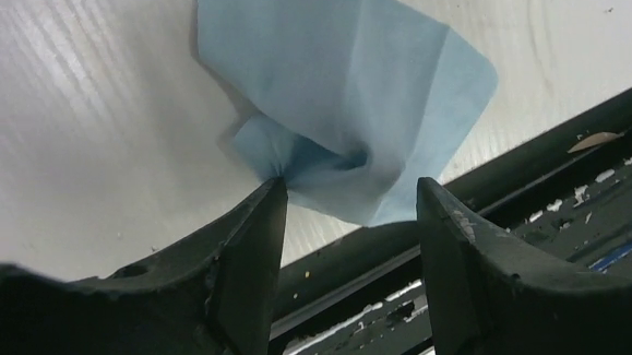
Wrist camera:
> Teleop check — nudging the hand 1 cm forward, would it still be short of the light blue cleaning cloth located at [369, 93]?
yep
